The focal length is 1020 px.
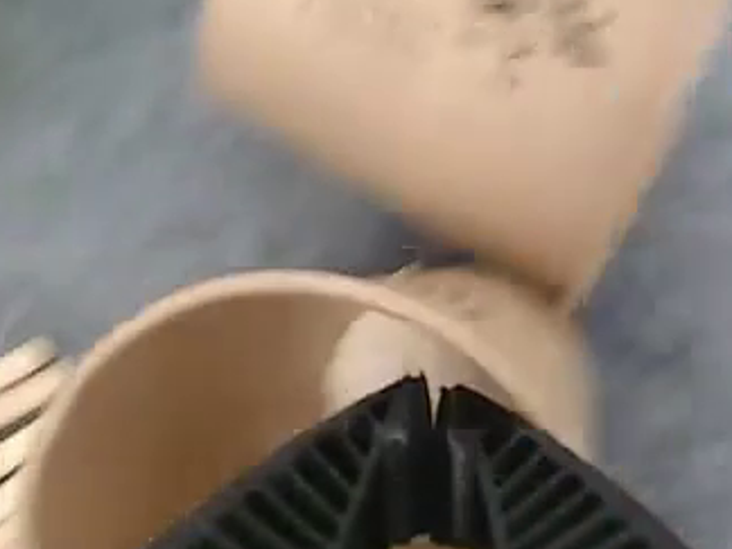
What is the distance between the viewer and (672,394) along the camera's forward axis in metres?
0.22

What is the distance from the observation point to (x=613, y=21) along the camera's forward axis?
0.16 meters

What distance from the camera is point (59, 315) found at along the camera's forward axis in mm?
207

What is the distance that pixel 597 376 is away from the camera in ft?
0.72

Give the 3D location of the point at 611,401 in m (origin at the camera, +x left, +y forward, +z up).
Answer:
(-0.053, 0.219, -0.027)

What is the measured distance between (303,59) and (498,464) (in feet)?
0.29

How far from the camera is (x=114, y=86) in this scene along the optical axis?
222 mm

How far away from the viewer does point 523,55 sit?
0.16 meters

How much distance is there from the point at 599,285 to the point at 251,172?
80 millimetres

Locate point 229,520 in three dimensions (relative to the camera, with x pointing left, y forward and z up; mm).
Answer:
(14, 106, -25)

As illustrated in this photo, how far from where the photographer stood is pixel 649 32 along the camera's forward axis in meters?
0.16

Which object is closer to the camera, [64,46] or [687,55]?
[687,55]

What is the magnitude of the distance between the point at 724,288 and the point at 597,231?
2.95 inches

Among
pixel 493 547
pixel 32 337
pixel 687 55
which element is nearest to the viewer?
pixel 493 547

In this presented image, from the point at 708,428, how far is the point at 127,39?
0.497 ft

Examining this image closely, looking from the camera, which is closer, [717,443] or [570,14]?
[570,14]

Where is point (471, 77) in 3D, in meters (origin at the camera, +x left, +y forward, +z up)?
(-0.017, 0.167, 0.032)

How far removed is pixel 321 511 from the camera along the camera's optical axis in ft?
0.36

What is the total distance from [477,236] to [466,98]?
27 mm

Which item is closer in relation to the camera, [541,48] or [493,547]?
[493,547]

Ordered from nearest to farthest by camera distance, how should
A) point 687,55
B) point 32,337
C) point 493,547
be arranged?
point 493,547 → point 687,55 → point 32,337

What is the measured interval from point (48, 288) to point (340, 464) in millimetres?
108

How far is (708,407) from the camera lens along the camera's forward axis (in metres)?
0.22
